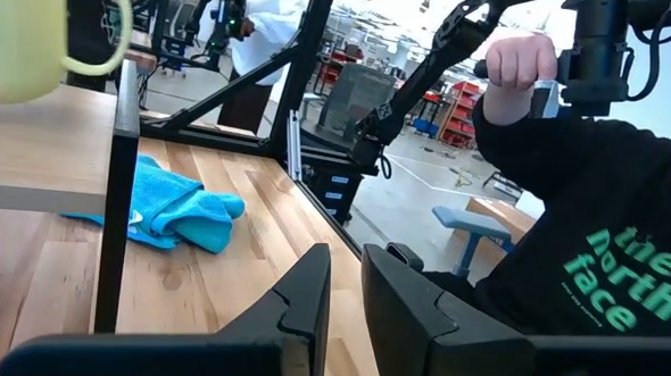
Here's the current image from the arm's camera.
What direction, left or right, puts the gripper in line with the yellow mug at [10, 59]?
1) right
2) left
2) left
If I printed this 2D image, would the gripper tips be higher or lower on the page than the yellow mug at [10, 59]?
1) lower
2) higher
1) lower
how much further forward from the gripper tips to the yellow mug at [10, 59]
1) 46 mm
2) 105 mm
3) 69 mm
2) 105 mm
